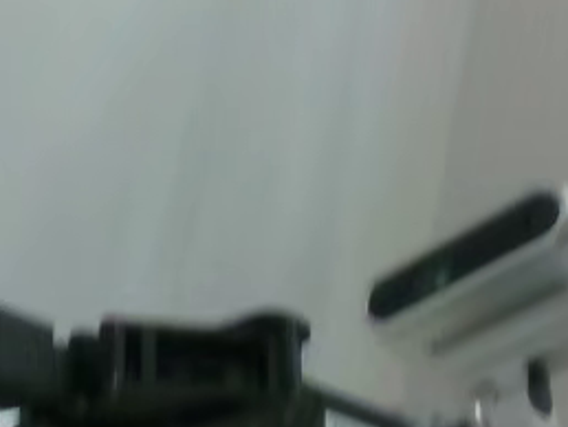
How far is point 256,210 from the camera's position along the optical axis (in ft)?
3.496

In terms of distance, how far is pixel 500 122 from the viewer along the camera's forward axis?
65.33 inches

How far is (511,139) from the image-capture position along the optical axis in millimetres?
1655

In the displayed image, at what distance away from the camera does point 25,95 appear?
722 millimetres

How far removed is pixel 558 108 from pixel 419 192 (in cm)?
24.3

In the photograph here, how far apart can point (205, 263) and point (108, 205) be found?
0.170 meters

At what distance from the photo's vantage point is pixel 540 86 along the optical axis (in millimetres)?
1658

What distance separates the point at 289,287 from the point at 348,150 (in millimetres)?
165

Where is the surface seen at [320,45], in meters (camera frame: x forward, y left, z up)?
(1.147, -0.030, 0.143)

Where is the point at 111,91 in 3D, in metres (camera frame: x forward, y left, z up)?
(0.811, 0.105, 0.075)

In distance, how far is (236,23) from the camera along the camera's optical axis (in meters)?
0.974

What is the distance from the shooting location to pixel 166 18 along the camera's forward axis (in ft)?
2.845

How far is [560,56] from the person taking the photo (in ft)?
5.440

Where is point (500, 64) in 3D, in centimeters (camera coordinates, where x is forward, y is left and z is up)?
(166.9, -26.1, 18.1)

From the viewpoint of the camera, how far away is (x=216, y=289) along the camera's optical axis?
101.2cm

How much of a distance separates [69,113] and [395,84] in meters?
0.646
